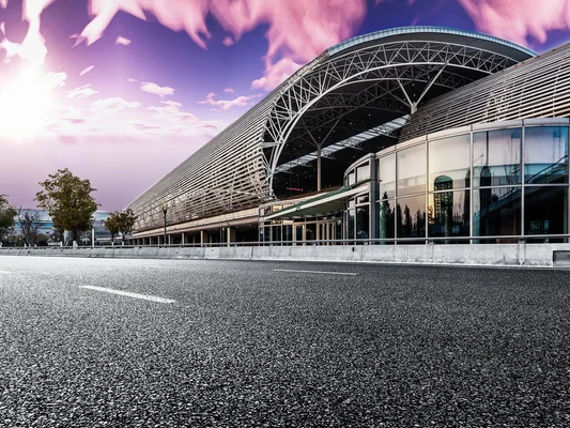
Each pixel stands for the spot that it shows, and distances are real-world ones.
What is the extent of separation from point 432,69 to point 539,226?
2987 centimetres

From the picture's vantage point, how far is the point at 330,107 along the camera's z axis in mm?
54733

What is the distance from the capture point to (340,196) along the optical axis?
32064 mm

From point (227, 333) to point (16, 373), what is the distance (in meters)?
1.45

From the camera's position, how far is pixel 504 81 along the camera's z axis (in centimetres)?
3925

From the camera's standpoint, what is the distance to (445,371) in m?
2.44

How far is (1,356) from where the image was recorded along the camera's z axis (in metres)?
2.81

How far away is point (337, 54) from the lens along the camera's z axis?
42665 mm

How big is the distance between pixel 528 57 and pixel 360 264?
139 ft

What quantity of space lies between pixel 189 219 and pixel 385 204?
5274 centimetres

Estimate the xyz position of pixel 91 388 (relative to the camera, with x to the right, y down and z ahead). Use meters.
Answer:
(-0.91, 0.82, 2.16)

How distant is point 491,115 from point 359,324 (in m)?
39.0

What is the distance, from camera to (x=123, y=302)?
5.21 m

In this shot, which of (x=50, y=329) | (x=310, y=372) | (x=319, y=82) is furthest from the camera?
(x=319, y=82)

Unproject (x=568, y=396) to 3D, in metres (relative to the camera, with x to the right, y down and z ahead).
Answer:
(1.26, 0.81, 2.06)

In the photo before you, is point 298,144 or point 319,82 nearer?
point 319,82

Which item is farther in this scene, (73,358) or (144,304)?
(144,304)

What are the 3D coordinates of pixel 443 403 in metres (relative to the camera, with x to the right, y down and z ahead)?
(0.67, 0.80, 1.95)

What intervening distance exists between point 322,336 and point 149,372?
53.9 inches

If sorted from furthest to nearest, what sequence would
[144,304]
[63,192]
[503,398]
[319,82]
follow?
[63,192]
[319,82]
[144,304]
[503,398]

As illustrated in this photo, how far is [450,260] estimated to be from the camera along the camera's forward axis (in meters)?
15.6

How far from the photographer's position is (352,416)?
1805mm

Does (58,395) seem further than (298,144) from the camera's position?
No
